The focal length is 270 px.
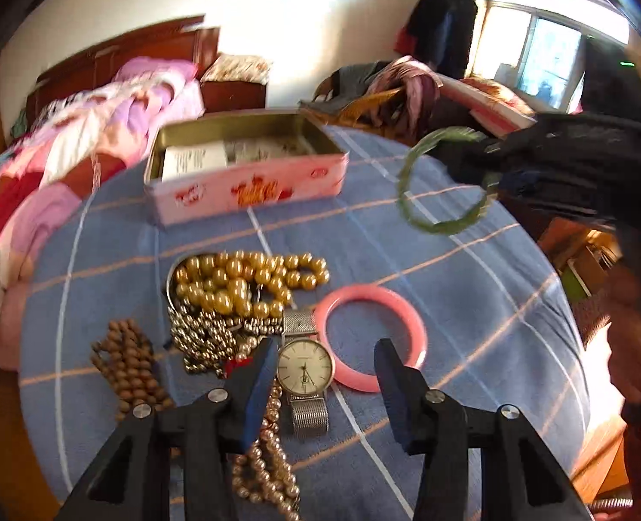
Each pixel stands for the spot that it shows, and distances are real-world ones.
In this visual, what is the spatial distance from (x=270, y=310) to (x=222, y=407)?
9.9cm

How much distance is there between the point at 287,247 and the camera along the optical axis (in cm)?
21.5

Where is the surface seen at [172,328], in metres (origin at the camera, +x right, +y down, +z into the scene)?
(-0.088, 0.039, 0.136)

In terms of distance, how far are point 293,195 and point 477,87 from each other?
5.008 feet

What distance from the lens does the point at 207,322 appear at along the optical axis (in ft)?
0.47

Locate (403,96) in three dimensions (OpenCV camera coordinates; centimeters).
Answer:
(35.4, -71.5, 94.6)

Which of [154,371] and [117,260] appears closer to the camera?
[154,371]

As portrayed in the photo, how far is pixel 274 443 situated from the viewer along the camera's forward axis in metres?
0.11

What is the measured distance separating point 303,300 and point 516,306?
194 mm

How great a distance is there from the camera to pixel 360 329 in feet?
0.56

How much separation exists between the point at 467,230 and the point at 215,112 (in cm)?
210.3

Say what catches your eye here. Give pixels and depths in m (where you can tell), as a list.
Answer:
- wristwatch (305, 367): 0.129 m
- pink bangle (371, 337)
- open pink tin (243, 186): 0.226 m
- tabletop (472, 291): 0.203 m

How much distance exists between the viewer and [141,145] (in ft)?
1.99

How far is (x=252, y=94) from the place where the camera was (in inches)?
67.31

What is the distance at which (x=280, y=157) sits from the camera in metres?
0.32

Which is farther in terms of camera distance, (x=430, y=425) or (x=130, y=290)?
(x=130, y=290)

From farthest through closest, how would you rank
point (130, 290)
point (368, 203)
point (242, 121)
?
point (242, 121)
point (368, 203)
point (130, 290)

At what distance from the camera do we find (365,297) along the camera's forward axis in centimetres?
18.8
